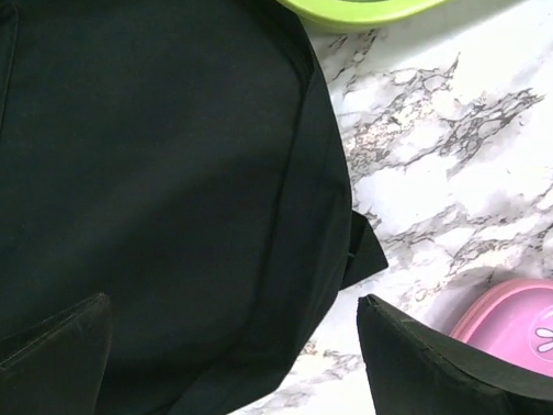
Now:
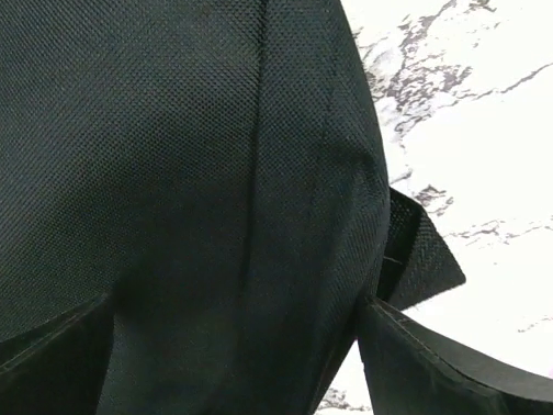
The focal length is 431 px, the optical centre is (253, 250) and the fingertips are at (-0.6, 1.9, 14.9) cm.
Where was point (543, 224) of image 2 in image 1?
[427, 237]
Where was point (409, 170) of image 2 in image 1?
[358, 203]
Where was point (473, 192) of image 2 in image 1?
[391, 217]
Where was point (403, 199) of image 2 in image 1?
[355, 215]
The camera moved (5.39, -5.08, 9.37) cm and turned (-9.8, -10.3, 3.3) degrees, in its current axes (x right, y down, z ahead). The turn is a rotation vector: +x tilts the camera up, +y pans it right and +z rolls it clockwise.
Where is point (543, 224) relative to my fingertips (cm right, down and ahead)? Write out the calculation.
Match in image 1: (427, 237)
Lens distortion: small
Without the rotation = (427, 237) rotated by (9.8, 10.3, -3.3) degrees = (528, 143)
Disparity in y = 143 - 224 = -81 px
Pixels from centre = 143 - 250 = -107 px
Depth = (focal length * move down - pixels from centre * move ahead) / disparity = (431 * (-5.08) - (-107) * 9.37) / (-81) = (-2189.48 - (-1002.59)) / (-81) = -1186.89 / (-81) = 14.7 cm
Right of the camera ~ 10.1 cm
Down from the camera ~ -0.9 cm
Offset = (right, down, depth) - fingertips = (10.1, -0.9, 14.7) - (-0.6, 1.9, 14.9) = (10.7, -2.8, -0.2) cm
If I closed now, would that point be between the fingertips? no
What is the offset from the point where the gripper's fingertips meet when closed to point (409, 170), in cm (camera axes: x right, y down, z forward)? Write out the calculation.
Match in image 1: (358, 203)
Lens distortion: small
Without the rotation = (358, 203) rotated by (9.8, 10.3, -3.3) degrees = (445, 111)
Disparity in y = 111 - 170 = -59 px
Pixels from centre = 111 - 250 = -139 px
Depth = (focal length * move down - pixels from centre * move ahead) / disparity = (431 * (-5.08) - (-139) * 9.37) / (-59) = (-2189.48 - (-1302.43)) / (-59) = -887.05 / (-59) = 15.0 cm
Right of the camera = (x - centre x) * depth / focal length = (409 - 253) * 15.0 / 431 = 5.4 cm
Down from the camera = (y - centre y) * depth / focal length = (170 - 250) * 15.0 / 431 = -2.8 cm
Offset = (right, down, depth) - fingertips = (5.4, -2.8, 15.0) - (-0.6, 1.9, 14.9) = (6.0, -4.7, 0.1) cm
If I closed now, would that point be between the fingertips? no
